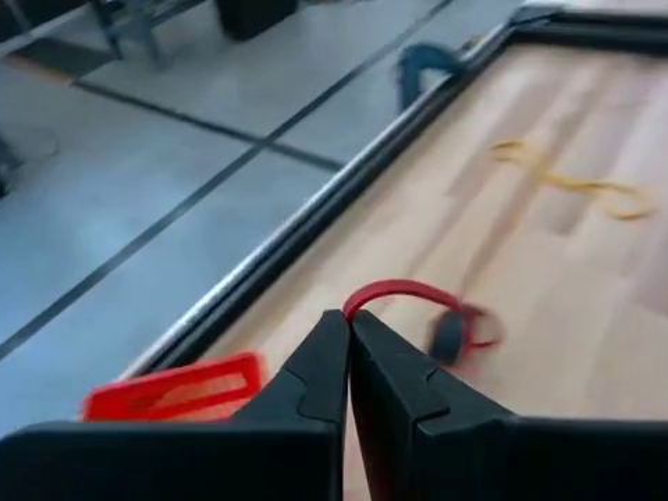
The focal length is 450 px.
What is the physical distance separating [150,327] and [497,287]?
4.634 ft

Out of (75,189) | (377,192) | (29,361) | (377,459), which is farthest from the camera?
(75,189)

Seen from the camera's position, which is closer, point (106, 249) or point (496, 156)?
point (496, 156)

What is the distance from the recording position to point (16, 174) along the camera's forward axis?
2462 millimetres

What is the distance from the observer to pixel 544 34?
602 mm

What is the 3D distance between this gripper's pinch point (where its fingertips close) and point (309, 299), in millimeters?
259

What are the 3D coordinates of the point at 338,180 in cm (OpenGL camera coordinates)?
(0.4, 6.9, -44.3)

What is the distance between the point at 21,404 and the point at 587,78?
1.69 m

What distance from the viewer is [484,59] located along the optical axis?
58.2cm

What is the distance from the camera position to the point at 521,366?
0.989 feet

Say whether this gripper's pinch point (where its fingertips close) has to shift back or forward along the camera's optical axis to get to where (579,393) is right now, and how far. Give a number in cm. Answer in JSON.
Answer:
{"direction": "forward", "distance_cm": 17.4}

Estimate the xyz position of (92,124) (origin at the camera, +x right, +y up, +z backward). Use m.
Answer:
(-1.526, 0.797, -2.759)

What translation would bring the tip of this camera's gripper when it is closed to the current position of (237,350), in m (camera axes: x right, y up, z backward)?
(-0.078, -0.056, -0.232)

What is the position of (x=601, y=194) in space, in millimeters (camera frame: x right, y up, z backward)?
(231, 49, -401)

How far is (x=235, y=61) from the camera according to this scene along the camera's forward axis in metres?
3.11

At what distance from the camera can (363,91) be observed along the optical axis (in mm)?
2511

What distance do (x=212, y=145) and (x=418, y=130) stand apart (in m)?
2.03

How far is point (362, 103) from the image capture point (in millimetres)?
2422

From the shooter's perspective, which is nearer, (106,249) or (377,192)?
(377,192)

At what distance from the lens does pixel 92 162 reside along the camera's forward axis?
7.970ft

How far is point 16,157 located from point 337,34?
87.32 inches

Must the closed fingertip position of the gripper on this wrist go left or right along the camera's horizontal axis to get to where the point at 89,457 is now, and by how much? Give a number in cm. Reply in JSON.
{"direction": "left", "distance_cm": 2.3}

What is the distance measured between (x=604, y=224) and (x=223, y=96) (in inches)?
106.49

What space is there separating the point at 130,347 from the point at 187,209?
719mm

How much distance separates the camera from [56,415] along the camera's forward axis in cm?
132.4

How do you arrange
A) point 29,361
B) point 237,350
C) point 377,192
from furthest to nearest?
point 29,361, point 377,192, point 237,350

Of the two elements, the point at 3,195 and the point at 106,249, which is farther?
the point at 3,195
